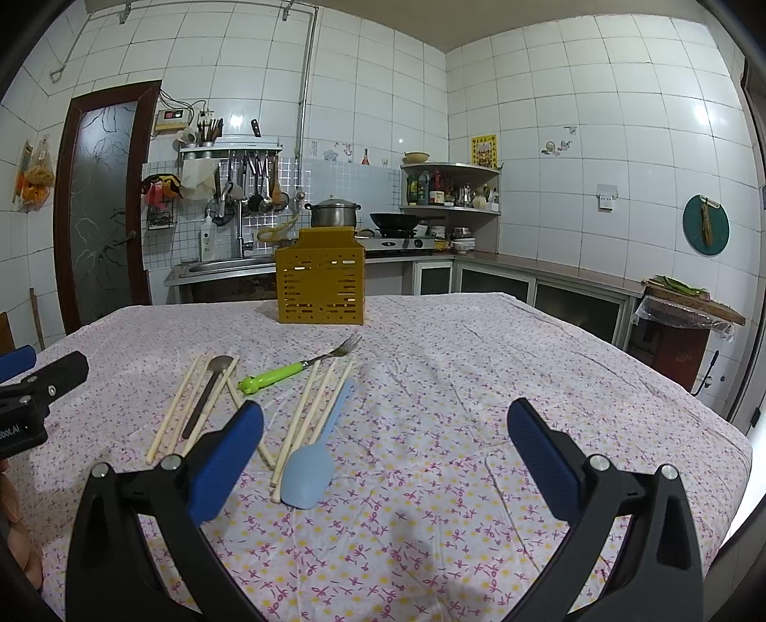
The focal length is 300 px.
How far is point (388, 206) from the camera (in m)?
2.06
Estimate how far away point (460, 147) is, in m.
2.15
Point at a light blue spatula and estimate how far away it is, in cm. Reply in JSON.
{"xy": [307, 473], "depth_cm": 17.3}
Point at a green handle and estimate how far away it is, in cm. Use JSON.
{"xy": [248, 385], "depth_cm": 27.8}
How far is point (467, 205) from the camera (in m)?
1.95
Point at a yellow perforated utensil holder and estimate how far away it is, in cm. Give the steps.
Position in the image: (320, 273)
Endpoints: (276, 275), (364, 275)
Size in pixels = 364 − 276 = 88 px
Physical size ≈ 15.1 cm
Distance = focal length × physical size / size in pixels = 300 × 15.1 / 88 = 51.5 cm
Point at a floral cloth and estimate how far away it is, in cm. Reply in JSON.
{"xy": [432, 521], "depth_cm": 14.4}
